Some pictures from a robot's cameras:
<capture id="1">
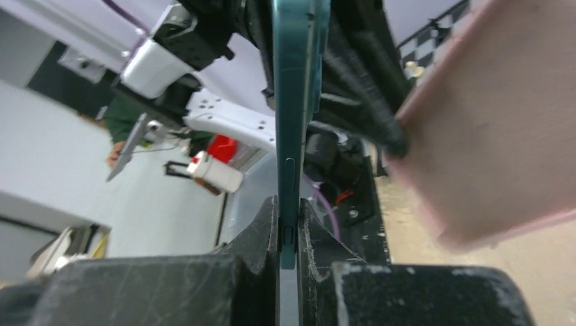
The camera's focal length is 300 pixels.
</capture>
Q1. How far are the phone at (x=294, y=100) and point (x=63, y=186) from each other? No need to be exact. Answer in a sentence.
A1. The distance from the phone at (x=294, y=100) to point (x=63, y=186) is 293 centimeters.

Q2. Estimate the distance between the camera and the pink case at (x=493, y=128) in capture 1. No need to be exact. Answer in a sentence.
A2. Along the camera's viewing axis, the pink case at (x=493, y=128) in capture 1 is 11 centimeters out.

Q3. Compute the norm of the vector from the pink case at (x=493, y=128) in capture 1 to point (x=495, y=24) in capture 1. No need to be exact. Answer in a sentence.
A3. Going straight from the pink case at (x=493, y=128) in capture 1 to point (x=495, y=24) in capture 1 covers 4 centimeters.

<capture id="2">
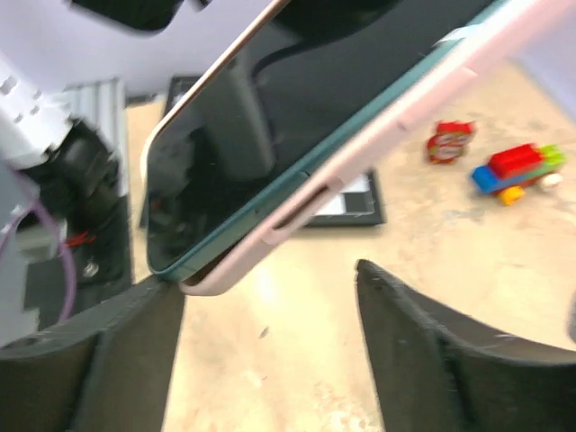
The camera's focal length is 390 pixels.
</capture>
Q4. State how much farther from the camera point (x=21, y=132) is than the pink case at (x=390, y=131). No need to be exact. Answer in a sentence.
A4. The front-to-back separation from the pink case at (x=390, y=131) back to point (x=21, y=132) is 27 centimeters.

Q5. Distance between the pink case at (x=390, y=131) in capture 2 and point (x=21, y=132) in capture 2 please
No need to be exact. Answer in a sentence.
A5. In the real scene, the pink case at (x=390, y=131) in capture 2 and point (x=21, y=132) in capture 2 are separated by 39 centimeters, point to point.

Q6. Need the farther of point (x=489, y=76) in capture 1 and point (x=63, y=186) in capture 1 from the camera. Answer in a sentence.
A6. When point (x=489, y=76) in capture 1 and point (x=63, y=186) in capture 1 are compared by camera distance, the farther is point (x=63, y=186) in capture 1.

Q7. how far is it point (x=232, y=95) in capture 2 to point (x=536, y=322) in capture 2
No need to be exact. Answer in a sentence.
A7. A straight line from point (x=232, y=95) in capture 2 to point (x=536, y=322) in capture 2 would be 47 centimeters long.

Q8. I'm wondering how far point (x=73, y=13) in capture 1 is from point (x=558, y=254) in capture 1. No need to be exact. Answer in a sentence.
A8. Taking depth into account, point (x=558, y=254) in capture 1 and point (x=73, y=13) in capture 1 are 103 centimeters apart.

